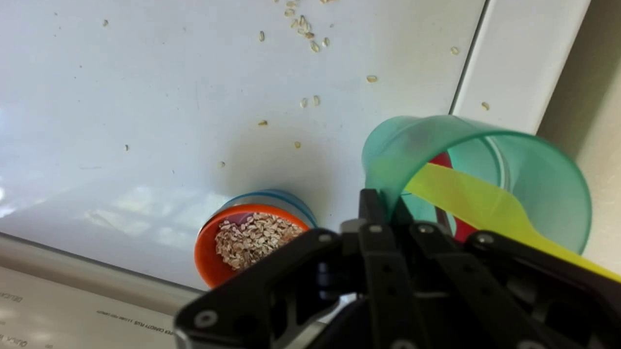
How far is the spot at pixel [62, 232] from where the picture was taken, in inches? I'd say 17.5 in.
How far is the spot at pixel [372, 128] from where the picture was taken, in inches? I'd say 14.4 in.
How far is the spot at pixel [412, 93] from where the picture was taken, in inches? I'd say 13.9 in.
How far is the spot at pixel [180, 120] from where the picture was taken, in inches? I'd say 15.1 in.
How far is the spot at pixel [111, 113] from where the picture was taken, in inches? I'd say 15.5 in.
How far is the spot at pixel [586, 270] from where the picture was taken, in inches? I'd say 4.0 in.
